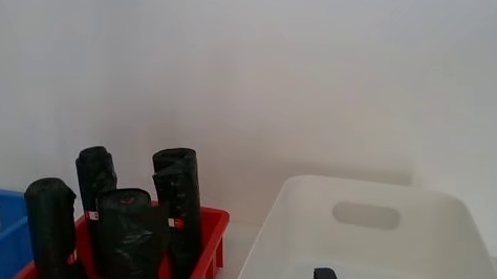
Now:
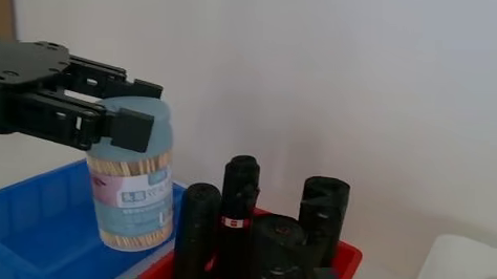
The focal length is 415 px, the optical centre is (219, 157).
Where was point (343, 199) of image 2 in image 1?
[191, 164]
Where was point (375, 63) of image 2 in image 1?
[202, 38]
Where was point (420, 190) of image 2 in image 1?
[269, 144]
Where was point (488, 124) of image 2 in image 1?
[305, 72]
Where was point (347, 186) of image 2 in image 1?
[193, 151]
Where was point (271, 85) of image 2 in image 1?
[115, 78]
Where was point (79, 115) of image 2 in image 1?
moved
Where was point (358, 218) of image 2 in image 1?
[225, 185]
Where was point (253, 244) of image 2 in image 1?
[102, 222]
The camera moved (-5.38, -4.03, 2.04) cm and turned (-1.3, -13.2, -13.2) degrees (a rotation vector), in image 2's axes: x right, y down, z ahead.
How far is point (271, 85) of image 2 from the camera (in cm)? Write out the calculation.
Same point in image 1: (115, 78)
Lens distortion: small
Without the rotation = (115, 78) rotated by (1.3, 13.2, 13.2) degrees = (233, 60)
Shift in x = 233 - 271 = -38 px
Pixels from centre = 233 - 219 = 14 px
Depth = (focal length * move right - pixels from centre * move ahead) / shift = (415 * (-5.38) - 14 * 2.04) / (-38) = (-2232.7 - 28.56) / (-38) = -2261.26 / (-38) = 59.5 cm
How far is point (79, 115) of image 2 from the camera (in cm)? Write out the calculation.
Same point in image 1: it moved, so can't triangulate
Estimated depth ~ 18.5 cm
